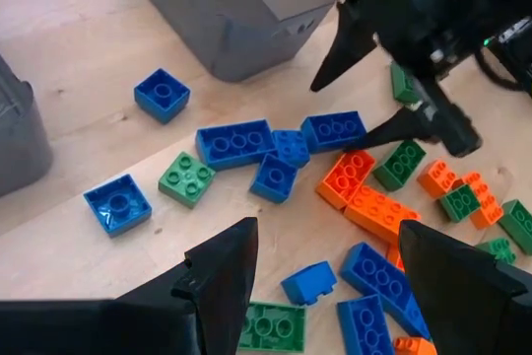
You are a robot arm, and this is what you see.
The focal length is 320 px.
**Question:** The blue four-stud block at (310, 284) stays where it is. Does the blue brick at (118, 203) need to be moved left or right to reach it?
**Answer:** Right.

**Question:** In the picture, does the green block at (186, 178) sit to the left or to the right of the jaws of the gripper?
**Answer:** Left.

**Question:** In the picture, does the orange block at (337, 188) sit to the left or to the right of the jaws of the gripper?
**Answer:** Right.

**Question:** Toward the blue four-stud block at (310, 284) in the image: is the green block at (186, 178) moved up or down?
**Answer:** Down.

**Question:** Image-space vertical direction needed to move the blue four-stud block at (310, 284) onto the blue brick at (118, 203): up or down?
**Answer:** Up.

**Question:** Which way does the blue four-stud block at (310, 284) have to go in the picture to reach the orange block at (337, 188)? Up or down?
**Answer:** Up.

